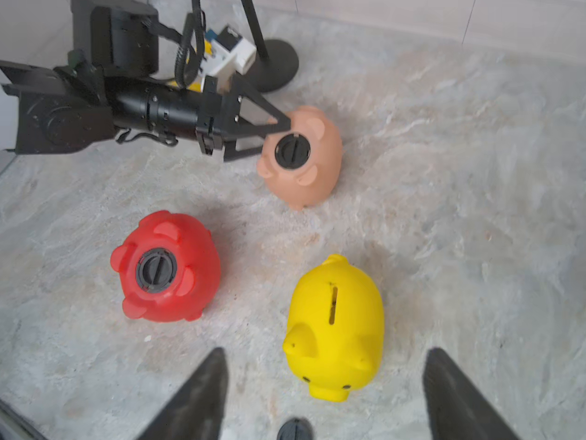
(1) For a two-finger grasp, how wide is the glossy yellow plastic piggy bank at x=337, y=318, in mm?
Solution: 91
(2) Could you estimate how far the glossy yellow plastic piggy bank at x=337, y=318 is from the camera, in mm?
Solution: 283
